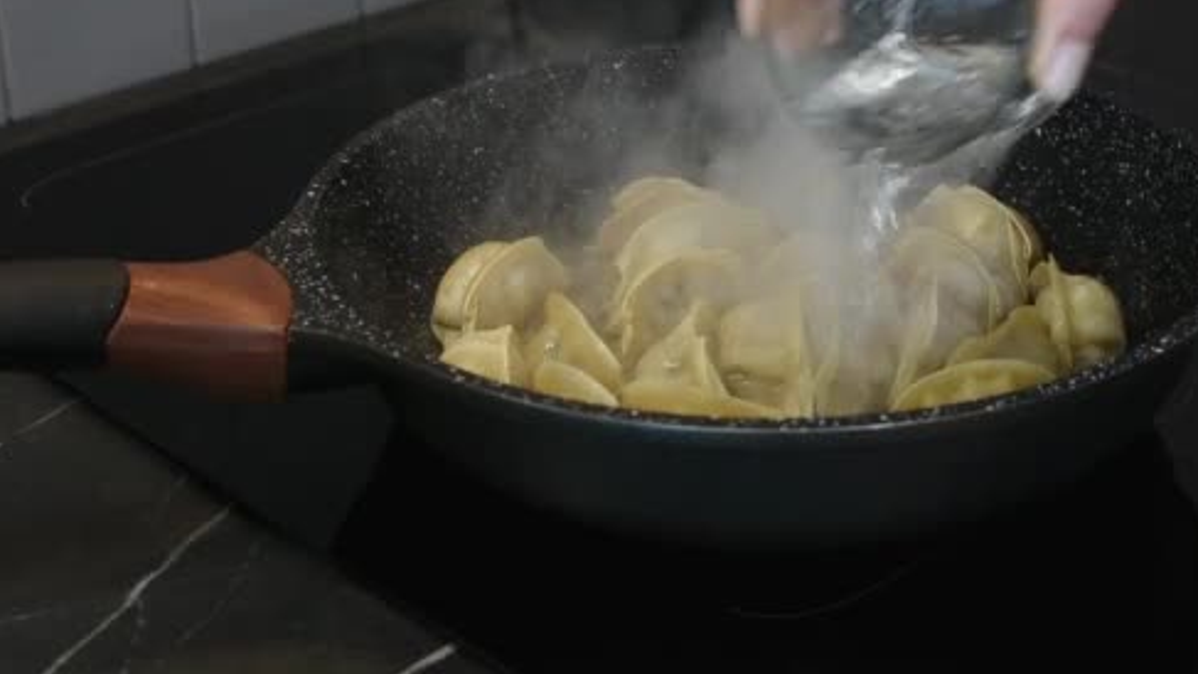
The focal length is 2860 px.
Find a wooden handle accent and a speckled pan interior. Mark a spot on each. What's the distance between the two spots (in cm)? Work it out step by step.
Wooden handle accent: pixel (207, 325), depth ≈ 70.7 cm
Speckled pan interior: pixel (638, 124), depth ≈ 88.9 cm
Gap in the image plane ≈ 11.7 cm
Depth gap = 88.9 - 70.7 = 18.2 cm
Distance = √(gap in the image plane² + depth gap²) = √(11.7² + 18.2²) = 21.6 cm
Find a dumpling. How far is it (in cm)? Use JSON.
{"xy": [970, 384], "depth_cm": 74.4}
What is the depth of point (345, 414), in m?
0.801
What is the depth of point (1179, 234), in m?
0.809
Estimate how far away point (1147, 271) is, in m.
0.822
